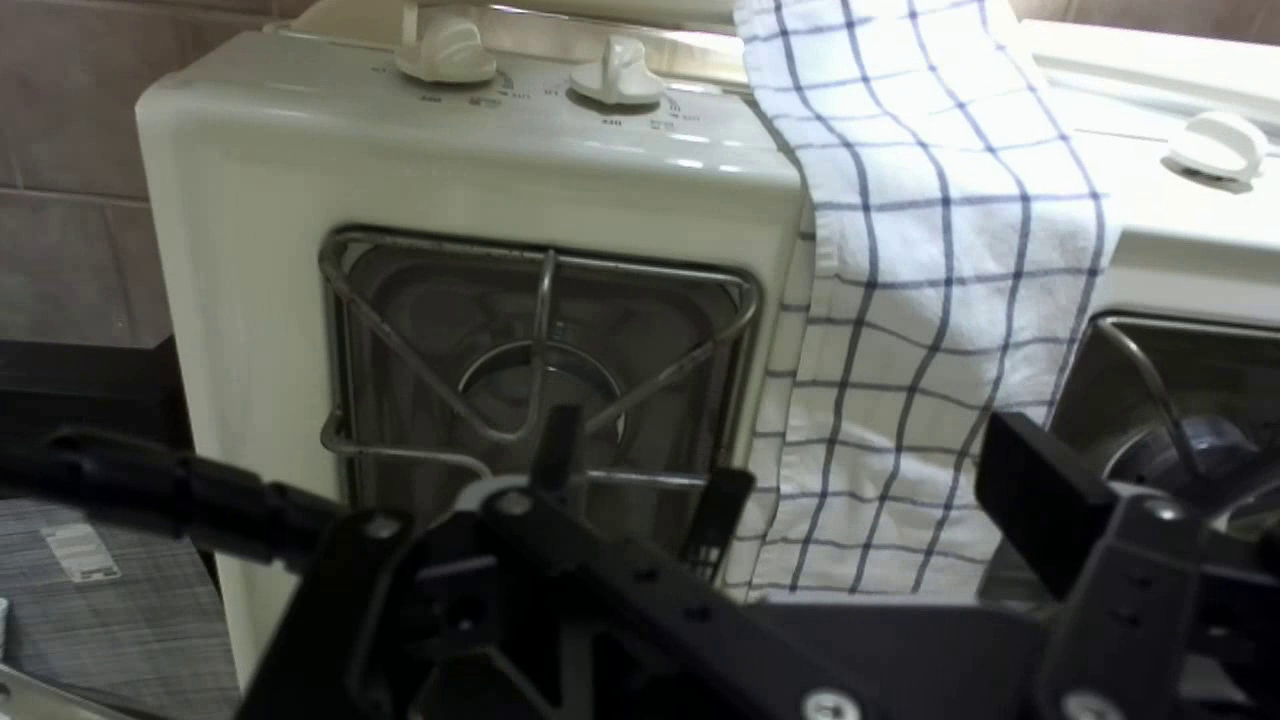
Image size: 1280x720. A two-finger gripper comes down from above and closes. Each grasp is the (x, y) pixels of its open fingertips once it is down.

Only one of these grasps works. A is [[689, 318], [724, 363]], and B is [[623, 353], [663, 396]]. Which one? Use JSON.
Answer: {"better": "B", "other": "misses"}

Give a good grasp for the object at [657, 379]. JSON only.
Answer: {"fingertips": [[616, 365], [651, 409]]}

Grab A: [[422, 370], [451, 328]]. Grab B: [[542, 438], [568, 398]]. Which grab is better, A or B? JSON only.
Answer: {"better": "A", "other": "slips"}

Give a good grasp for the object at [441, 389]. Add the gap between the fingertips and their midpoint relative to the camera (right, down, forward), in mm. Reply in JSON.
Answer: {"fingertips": [[394, 362], [450, 318]], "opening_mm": 39, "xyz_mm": [-110, -11, 364]}

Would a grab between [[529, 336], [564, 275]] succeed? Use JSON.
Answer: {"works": false, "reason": "too_narrow"}

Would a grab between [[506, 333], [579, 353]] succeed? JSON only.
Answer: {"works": true}

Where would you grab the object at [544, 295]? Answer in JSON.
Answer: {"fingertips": [[516, 324], [573, 331]]}

